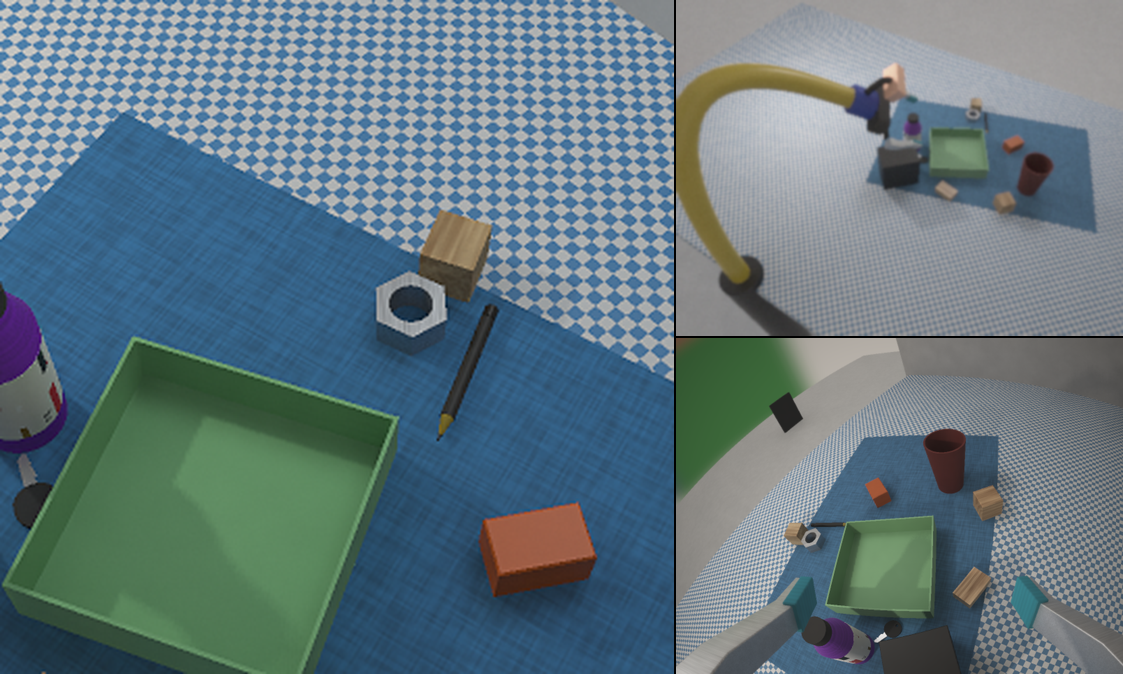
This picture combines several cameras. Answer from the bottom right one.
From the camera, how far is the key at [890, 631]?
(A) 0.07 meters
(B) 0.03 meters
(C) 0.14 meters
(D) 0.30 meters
D
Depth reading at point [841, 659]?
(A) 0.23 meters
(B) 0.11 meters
A
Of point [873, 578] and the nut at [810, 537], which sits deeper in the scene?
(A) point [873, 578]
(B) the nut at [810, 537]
B
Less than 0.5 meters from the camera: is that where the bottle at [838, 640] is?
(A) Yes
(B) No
A
